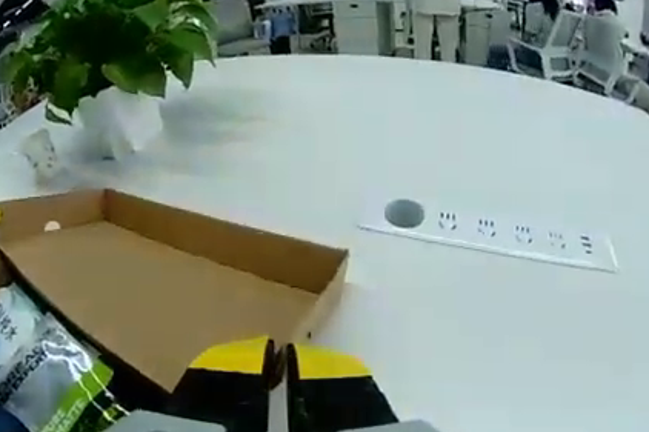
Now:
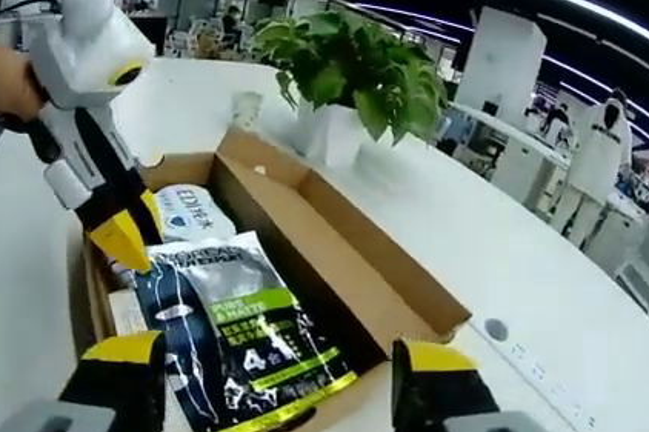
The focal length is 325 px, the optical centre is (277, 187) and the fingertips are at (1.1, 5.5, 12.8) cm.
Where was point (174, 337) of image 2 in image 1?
out of view
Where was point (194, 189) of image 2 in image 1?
out of view
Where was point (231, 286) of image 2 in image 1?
[49, 396]
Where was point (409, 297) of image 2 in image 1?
[265, 269]
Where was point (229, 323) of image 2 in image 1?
out of view
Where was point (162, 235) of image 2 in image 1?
out of view
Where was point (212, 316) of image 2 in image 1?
out of view
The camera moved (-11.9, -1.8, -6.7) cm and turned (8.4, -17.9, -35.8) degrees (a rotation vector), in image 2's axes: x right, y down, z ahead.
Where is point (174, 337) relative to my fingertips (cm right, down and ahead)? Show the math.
Same point in image 1: out of view, so can't triangulate
Depth by eye ≈ 17.7 cm
Right of the camera ≈ -6.3 cm
Down from the camera ≈ 9.2 cm
Offset = (right, down, depth) − fingertips = (-6.3, 9.2, 17.7) − (1.1, 5.5, 12.8) = (-7.4, 3.7, 4.9) cm
Is that point where the fingertips would close? no
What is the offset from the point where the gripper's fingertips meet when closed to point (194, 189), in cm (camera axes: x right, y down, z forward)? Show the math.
Same point in image 1: out of view, so can't triangulate
Depth by eye ≈ 34.3 cm
Right of the camera ≈ -9.0 cm
Down from the camera ≈ 0.2 cm
Offset = (right, down, depth) − fingertips = (-9.0, 0.2, 34.3) − (1.1, 5.5, 12.8) = (-10.1, -5.3, 21.5) cm
Is that point where the fingertips would close? no
